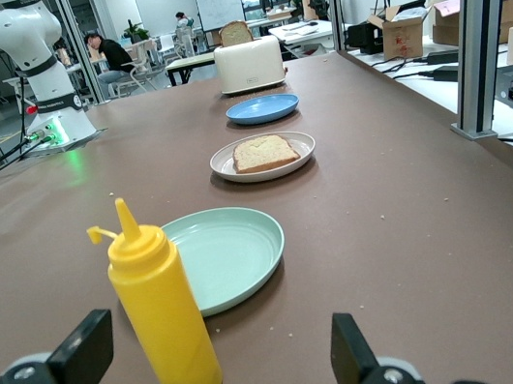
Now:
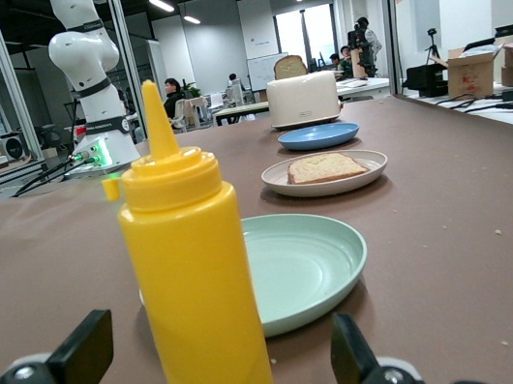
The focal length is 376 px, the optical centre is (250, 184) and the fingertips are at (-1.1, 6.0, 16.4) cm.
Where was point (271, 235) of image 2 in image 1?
[217, 225]
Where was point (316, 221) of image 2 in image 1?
[251, 213]
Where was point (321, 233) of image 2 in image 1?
[255, 223]
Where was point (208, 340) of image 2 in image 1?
[170, 338]
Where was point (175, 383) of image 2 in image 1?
[153, 360]
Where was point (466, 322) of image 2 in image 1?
[344, 293]
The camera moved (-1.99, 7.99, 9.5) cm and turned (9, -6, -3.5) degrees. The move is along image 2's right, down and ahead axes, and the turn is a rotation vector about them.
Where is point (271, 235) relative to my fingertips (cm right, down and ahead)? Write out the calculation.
Same point in image 1: (217, 225)
Lens distortion: small
Without the rotation = (217, 225) rotated by (-9, 6, 3.5) degrees = (252, 285)
Parallax in y = 285 - 235 = 50 px
Pixels from centre = 285 - 184 = 101 px
Depth = (focal length * move down - pixels from centre * move ahead) / parallax = (376 * 7.99 - 101 * 9.5) / 50 = (3004.24 - 959.5) / 50 = 2044.74 / 50 = 40.9 cm
Right of the camera = (x - centre x) * depth / focal length = (271 - 250) * 40.9 / 376 = 2.3 cm
Down from the camera = (y - centre y) * depth / focal length = (235 - 184) * 40.9 / 376 = 5.5 cm
Offset = (right, down, depth) - fingertips = (2.3, 5.5, 40.9) - (-1.1, 6.0, 16.4) = (3.4, -0.5, 24.5) cm
Would closing now pinch that exact spot? no
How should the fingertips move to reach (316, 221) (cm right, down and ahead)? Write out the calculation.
Same point in image 1: (251, 213)
Lens distortion: small
Without the rotation = (251, 213) rotated by (-9, 6, 3.5) degrees = (287, 275)
Parallax in y = 275 - 221 = 54 px
Pixels from centre = 275 - 184 = 91 px
Depth = (focal length * move down - pixels from centre * move ahead) / parallax = (376 * 7.99 - 91 * 9.5) / 54 = (3004.24 - 864.5) / 54 = 2139.74 / 54 = 39.6 cm
Right of the camera = (x - centre x) * depth / focal length = (316 - 250) * 39.6 / 376 = 7.0 cm
Down from the camera = (y - centre y) * depth / focal length = (221 - 184) * 39.6 / 376 = 3.9 cm
Offset = (right, down, depth) - fingertips = (7.0, 3.9, 39.6) - (-1.1, 6.0, 16.4) = (8.1, -2.1, 23.2) cm
Would closing now pinch that exact spot? no
